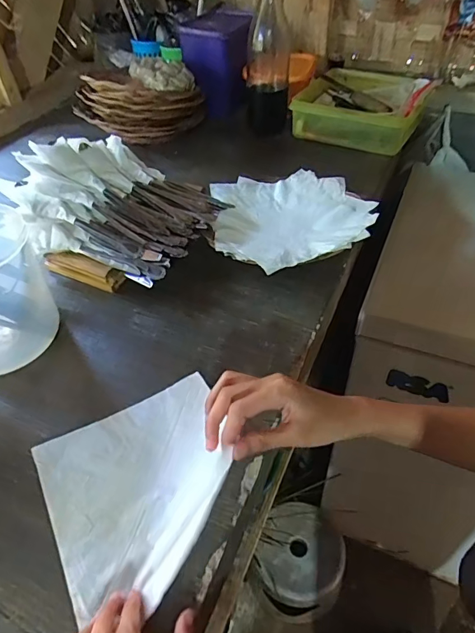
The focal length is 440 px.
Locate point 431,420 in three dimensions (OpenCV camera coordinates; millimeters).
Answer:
(168, 91, 378)

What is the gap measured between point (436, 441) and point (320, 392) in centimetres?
10.9

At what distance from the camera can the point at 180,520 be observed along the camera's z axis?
1.167ft

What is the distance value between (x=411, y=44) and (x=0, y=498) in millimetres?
1143

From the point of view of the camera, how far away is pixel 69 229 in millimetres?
574

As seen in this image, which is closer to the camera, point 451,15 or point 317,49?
point 451,15

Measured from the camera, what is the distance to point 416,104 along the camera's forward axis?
82.4cm

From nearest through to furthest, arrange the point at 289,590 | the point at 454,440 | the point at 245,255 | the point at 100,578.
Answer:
the point at 100,578
the point at 454,440
the point at 245,255
the point at 289,590

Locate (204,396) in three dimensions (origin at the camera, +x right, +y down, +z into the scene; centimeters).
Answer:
(-3.4, 8.1, 44.1)

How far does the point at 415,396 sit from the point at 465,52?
0.760 metres

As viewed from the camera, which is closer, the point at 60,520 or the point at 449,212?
the point at 60,520

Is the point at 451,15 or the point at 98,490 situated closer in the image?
the point at 98,490

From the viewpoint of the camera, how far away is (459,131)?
0.953 metres

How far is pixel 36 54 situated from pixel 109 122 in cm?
41.9

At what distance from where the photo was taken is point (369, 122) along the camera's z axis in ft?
2.637

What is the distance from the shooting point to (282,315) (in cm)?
53.9

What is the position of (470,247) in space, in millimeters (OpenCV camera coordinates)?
(456, -136, 856)

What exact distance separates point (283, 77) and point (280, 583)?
1.135 m

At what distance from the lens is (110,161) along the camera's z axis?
0.642 metres

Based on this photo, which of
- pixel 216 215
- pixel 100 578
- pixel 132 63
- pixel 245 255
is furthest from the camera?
pixel 132 63

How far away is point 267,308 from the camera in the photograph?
54.9cm

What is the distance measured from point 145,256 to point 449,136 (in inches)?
30.72

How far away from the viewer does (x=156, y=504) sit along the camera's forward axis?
372mm
